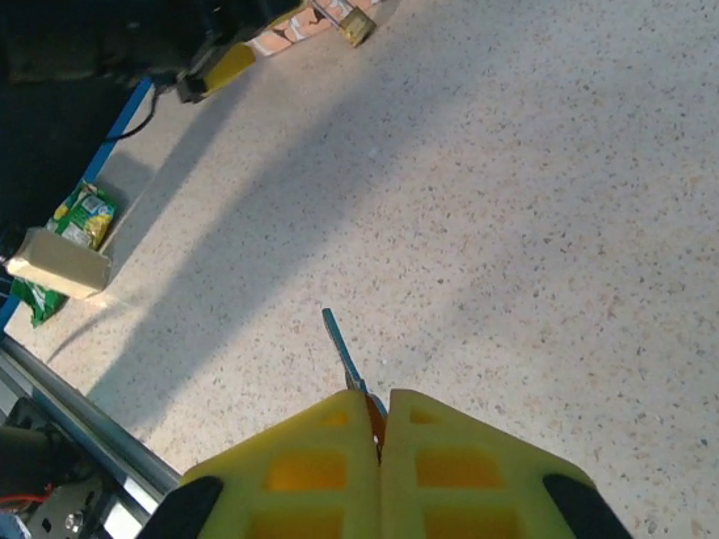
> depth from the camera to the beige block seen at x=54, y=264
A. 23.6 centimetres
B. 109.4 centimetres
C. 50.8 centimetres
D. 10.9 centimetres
C
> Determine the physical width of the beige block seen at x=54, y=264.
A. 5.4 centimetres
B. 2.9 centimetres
A
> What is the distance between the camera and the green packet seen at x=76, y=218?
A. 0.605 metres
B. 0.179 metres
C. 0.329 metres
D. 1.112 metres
A
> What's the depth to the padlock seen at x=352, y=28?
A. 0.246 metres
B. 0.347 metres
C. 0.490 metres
C
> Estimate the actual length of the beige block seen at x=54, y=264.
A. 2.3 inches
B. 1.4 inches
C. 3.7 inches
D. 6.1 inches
C
